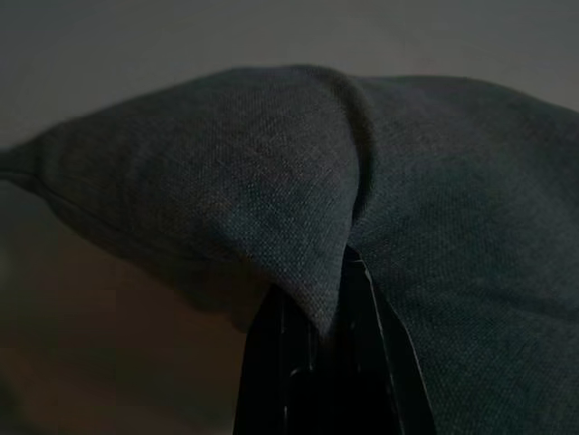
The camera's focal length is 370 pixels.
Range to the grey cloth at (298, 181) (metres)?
Its depth is about 0.086 m.
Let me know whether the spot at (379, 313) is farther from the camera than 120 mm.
no
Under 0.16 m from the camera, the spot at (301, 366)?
yes
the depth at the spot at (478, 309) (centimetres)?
It's roughly 10.7 cm from the lens.
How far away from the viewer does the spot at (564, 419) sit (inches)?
It's 3.7 in away.
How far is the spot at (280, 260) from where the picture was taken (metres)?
0.077 m, roughly.
